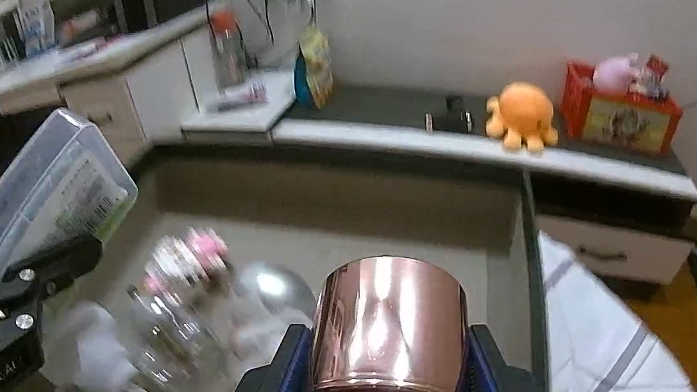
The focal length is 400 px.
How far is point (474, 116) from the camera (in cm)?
101.6
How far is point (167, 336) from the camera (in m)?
0.182
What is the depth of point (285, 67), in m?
1.212
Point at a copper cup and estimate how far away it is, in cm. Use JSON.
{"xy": [387, 362], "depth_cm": 9.2}
